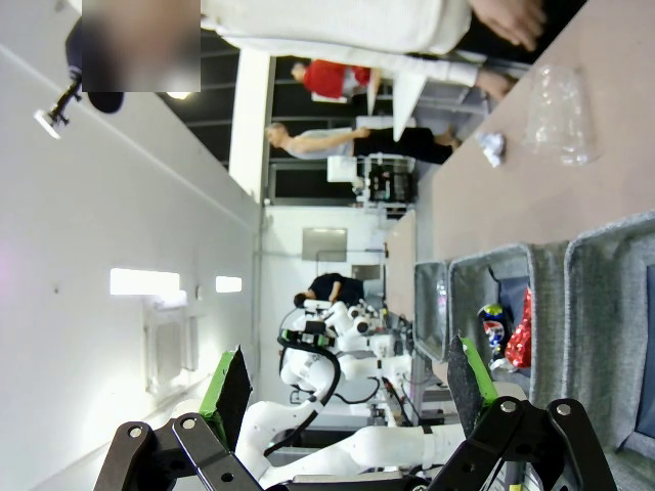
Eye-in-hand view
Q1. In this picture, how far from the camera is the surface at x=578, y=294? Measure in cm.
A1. 29

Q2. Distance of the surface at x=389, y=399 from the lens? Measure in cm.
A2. 221

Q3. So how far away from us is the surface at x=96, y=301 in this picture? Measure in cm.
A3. 201

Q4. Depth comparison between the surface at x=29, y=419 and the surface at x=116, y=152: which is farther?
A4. surface at x=116, y=152

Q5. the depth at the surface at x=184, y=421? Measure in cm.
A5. 10

